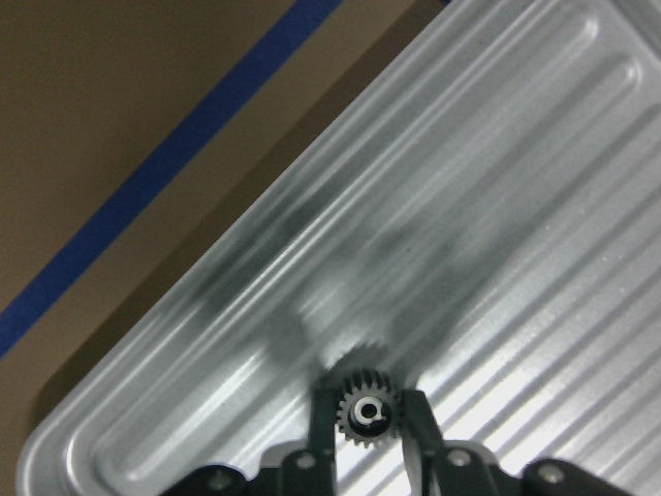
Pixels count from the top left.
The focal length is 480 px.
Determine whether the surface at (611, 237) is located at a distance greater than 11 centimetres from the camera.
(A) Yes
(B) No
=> A
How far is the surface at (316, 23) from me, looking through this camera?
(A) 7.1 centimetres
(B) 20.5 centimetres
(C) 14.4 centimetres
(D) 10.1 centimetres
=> C
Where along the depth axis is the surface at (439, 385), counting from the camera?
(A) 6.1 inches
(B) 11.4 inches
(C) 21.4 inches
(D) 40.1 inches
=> A
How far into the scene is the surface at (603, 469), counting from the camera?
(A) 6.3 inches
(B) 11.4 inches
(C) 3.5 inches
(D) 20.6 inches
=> A
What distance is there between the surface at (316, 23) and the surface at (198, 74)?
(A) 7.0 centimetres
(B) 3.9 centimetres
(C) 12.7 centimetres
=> B
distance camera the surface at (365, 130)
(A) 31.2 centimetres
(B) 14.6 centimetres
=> B
